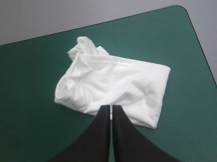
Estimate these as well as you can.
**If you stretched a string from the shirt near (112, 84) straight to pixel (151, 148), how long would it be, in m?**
About 0.360 m apart.

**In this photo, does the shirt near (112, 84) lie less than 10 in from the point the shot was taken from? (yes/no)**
No

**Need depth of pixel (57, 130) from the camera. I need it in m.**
Looks like 0.423 m.

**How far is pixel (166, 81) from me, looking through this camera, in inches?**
Close to 16.1 in.

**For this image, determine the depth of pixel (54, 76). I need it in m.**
Estimated at 0.479 m.

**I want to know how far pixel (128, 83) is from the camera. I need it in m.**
Depth: 0.414 m.

